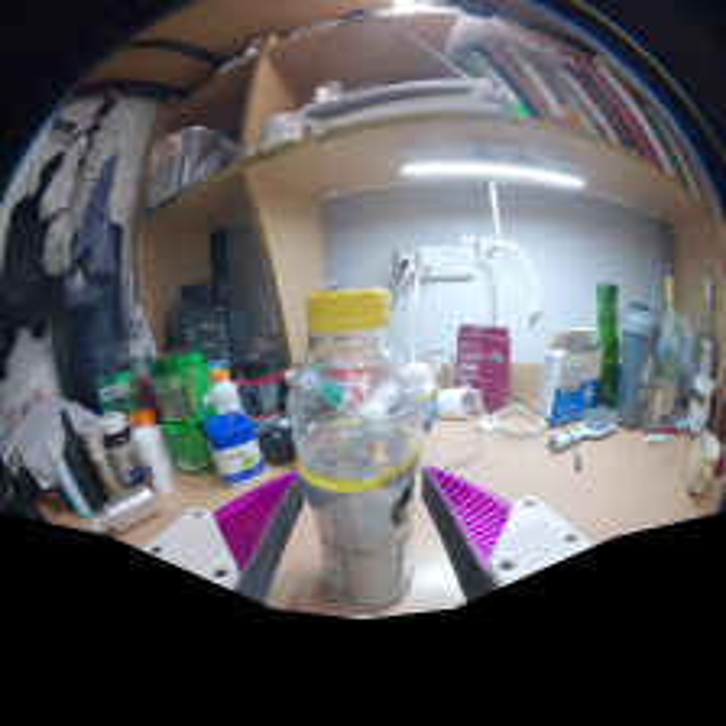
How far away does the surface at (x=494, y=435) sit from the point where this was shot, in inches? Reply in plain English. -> About 16.7 inches.
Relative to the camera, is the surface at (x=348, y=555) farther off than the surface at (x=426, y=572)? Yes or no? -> no
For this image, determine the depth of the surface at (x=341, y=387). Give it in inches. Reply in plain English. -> Roughly 4.6 inches.
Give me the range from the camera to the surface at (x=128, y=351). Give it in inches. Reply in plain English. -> 17.9 inches or so.
